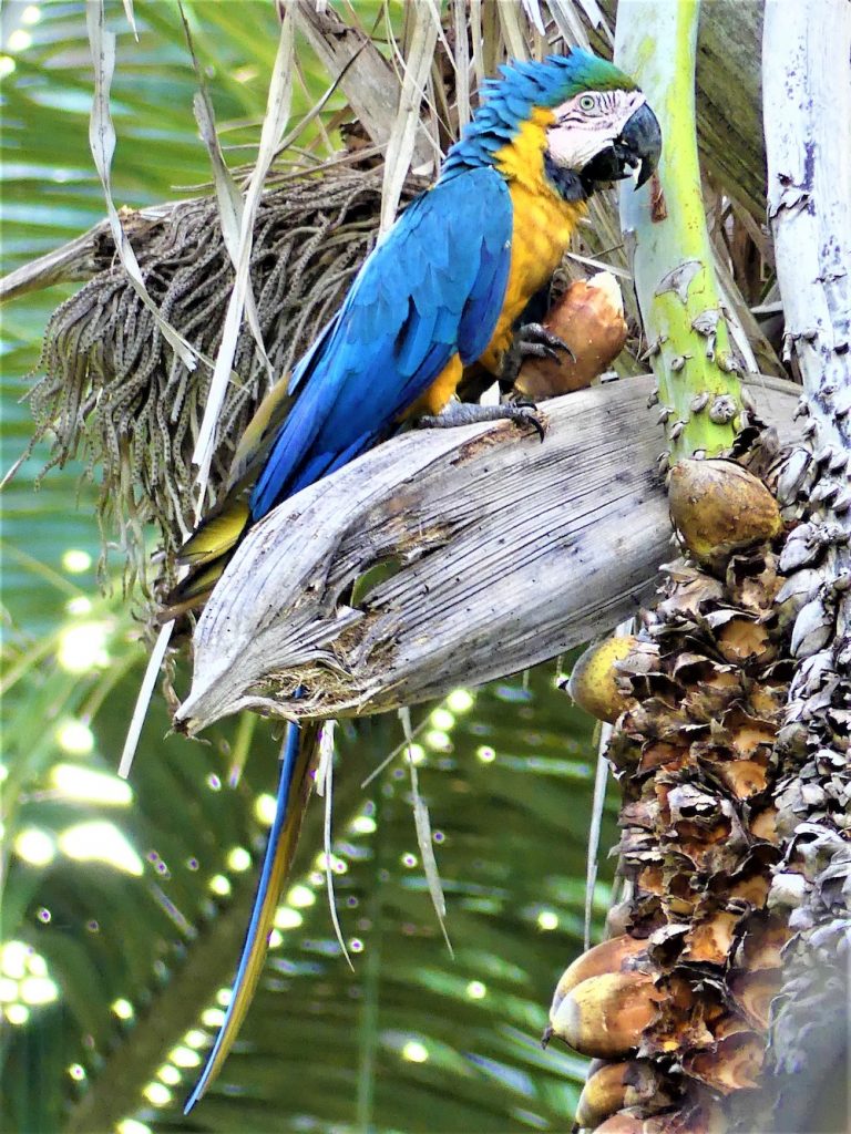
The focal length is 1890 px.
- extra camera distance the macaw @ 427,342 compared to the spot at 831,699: 0.48 m
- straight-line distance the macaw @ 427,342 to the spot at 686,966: 0.59 m
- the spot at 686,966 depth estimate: 0.93 m
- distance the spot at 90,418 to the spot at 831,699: 0.84 m
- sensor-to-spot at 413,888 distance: 1.78 m
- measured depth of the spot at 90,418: 1.57 m
